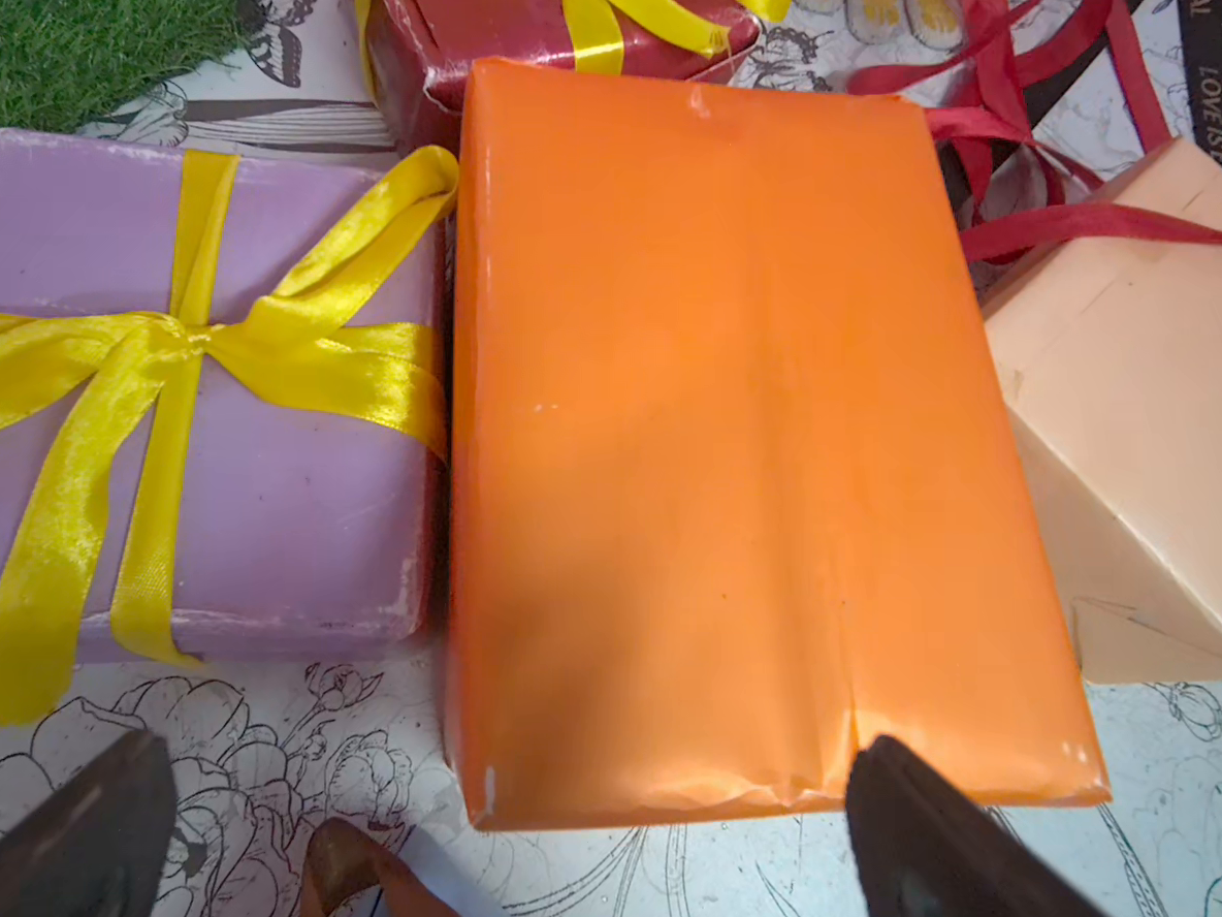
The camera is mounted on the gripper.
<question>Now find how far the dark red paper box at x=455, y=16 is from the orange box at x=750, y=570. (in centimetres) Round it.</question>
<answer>19 cm</answer>
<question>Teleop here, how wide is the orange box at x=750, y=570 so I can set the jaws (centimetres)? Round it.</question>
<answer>14 cm</answer>
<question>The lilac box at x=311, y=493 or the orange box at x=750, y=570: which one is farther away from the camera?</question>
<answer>The lilac box</answer>
